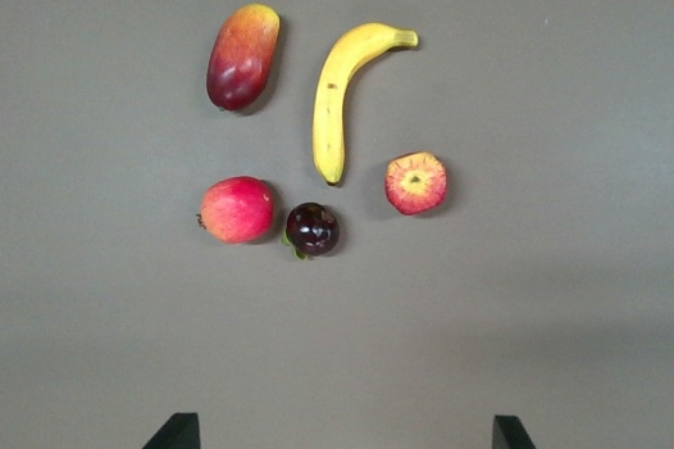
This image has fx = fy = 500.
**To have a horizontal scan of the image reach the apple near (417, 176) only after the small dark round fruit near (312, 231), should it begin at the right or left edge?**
left

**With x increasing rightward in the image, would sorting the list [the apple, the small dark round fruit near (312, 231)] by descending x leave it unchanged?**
yes

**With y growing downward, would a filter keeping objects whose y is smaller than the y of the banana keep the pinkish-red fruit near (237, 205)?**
no

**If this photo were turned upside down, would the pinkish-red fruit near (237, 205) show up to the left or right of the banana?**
right

